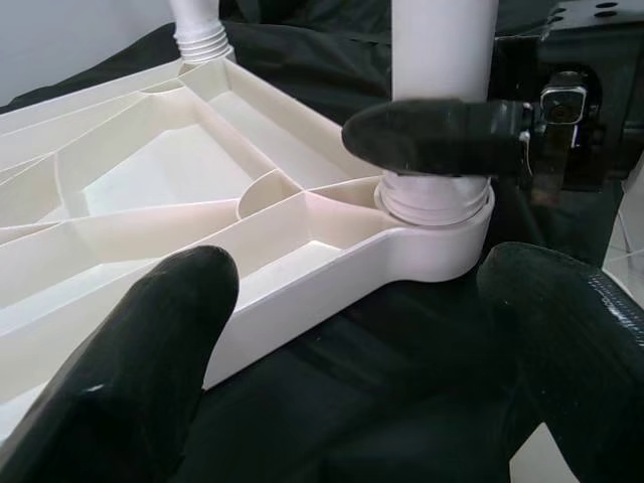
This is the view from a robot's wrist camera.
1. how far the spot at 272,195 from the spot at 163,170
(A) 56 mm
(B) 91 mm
(B)
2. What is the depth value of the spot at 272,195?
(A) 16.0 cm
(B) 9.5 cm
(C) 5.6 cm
(A)
